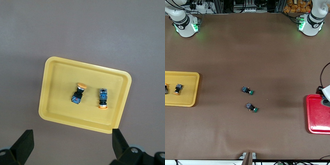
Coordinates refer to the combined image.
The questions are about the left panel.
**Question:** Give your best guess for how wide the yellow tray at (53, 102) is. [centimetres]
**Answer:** Close to 33.0 centimetres.

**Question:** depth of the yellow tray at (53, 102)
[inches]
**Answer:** 22.2 inches.

